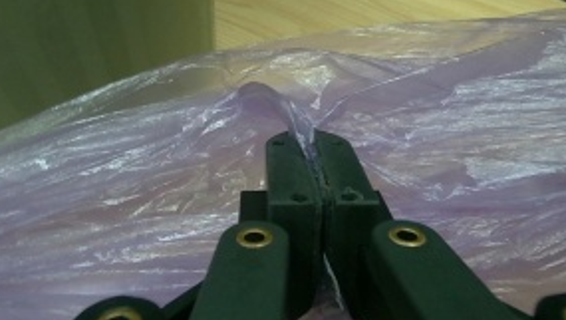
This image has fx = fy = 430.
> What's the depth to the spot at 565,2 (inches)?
11.1 inches.
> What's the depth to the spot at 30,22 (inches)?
5.5 inches.
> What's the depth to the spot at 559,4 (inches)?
11.1 inches.
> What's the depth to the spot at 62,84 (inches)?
6.5 inches.
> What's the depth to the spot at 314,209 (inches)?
3.1 inches.
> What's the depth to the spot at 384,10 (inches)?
10.9 inches.
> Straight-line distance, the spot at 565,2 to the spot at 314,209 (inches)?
11.6 inches.
